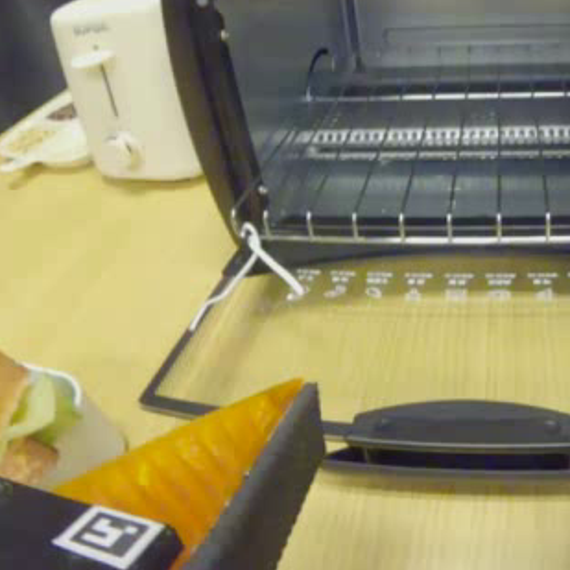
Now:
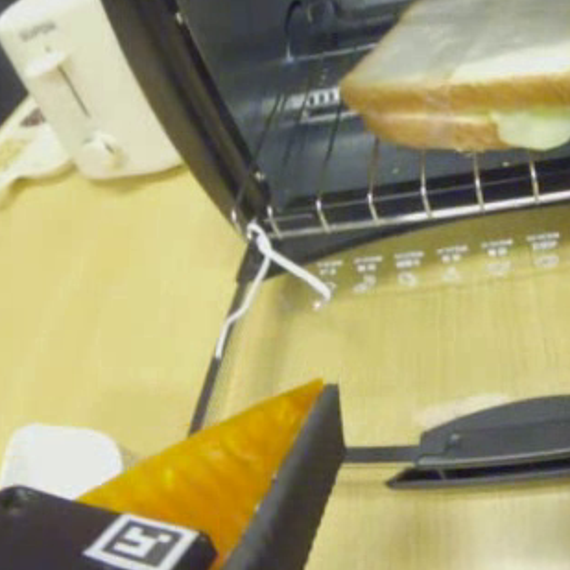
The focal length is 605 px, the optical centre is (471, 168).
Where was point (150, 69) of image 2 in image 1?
[190, 75]
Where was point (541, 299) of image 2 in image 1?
[490, 330]
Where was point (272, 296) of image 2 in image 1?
[250, 294]
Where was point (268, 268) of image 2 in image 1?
[253, 265]
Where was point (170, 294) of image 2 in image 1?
[156, 284]
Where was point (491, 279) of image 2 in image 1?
[448, 305]
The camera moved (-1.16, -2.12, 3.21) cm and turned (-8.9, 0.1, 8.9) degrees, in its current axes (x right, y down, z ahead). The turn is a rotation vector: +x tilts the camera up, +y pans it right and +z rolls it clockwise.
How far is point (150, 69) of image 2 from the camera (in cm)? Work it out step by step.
Match in image 1: (190, 75)
Lens distortion: too large to triangulate
Depth by eye ~ 20.2 cm
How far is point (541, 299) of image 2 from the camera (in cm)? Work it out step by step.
Match in image 1: (490, 330)
Lens distortion: too large to triangulate
Depth by eye ~ 25.0 cm
